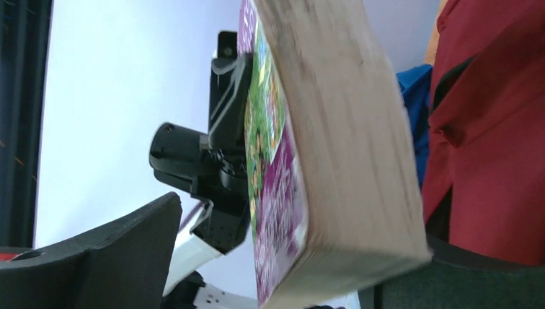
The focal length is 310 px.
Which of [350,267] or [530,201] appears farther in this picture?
[530,201]

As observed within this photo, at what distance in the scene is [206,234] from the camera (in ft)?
1.256

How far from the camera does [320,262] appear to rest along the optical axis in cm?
7.7

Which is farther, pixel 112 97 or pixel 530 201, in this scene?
pixel 112 97

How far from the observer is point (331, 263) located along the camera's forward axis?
78 mm

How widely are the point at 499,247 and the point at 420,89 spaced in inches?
13.57

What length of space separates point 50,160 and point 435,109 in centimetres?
89.1

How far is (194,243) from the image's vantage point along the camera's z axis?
0.399 meters

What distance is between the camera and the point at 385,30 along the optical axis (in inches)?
29.16

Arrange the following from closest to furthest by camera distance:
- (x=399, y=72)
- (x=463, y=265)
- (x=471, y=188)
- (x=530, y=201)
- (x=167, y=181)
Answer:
(x=463, y=265) → (x=530, y=201) → (x=471, y=188) → (x=167, y=181) → (x=399, y=72)

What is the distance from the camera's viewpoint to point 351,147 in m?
0.077

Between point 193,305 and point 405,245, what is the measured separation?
521mm

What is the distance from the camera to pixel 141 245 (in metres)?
0.104

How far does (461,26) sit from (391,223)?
396mm

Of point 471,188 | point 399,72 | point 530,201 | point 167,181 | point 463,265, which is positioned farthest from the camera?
point 399,72

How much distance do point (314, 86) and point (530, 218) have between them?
23.2 cm

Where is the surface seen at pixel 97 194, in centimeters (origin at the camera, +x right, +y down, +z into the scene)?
(-45.4, 10.4, 79.9)

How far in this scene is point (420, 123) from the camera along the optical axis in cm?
51.2

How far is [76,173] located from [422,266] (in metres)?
0.910

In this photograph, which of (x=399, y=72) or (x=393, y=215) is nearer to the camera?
(x=393, y=215)

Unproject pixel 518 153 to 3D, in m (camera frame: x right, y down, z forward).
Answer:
(0.210, -0.001, 0.260)

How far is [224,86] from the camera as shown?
10.56 inches

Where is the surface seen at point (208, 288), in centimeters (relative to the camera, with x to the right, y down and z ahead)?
(-11.2, 23.6, 53.9)
